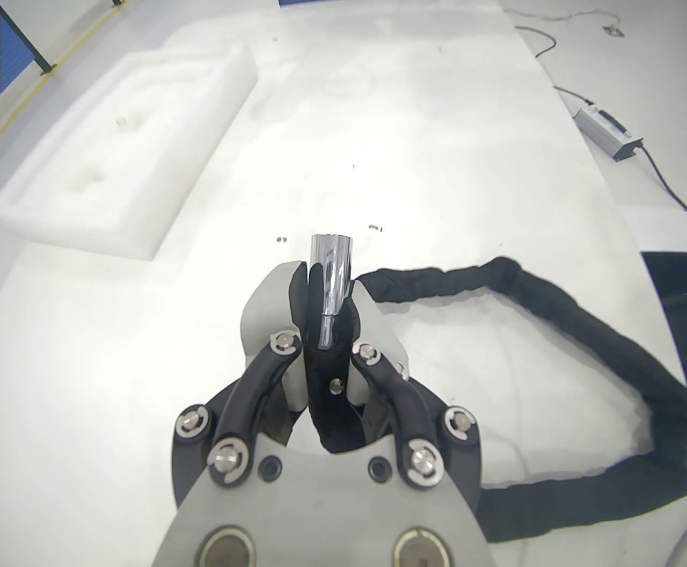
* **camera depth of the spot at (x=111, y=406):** 17.5 centimeters
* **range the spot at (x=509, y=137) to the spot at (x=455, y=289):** 19.3 centimeters
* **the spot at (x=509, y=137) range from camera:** 24.6 centimeters
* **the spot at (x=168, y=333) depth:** 19.6 centimeters
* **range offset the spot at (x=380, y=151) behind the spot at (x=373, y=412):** 17.3 centimeters
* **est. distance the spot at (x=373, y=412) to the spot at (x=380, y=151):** 25.1 centimeters
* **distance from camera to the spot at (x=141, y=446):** 16.2 centimeters
